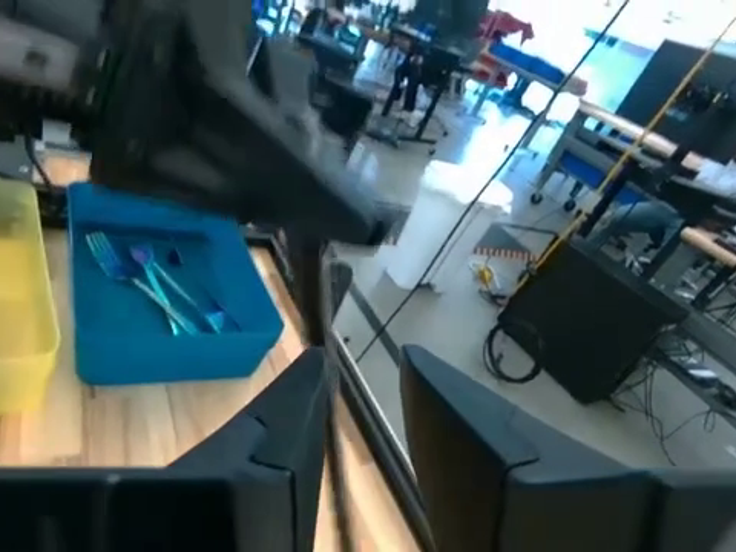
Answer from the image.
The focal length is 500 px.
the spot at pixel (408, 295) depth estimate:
101 in.
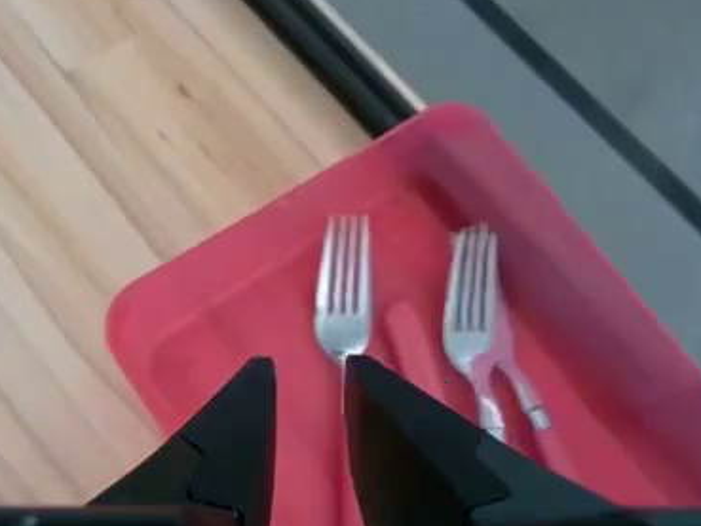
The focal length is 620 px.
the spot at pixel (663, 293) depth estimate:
55 in.
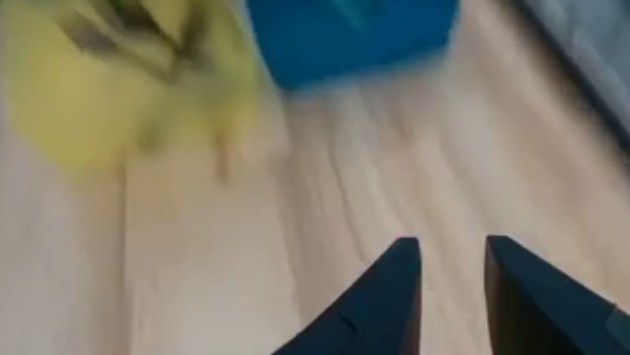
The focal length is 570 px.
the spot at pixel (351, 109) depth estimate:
19 in.
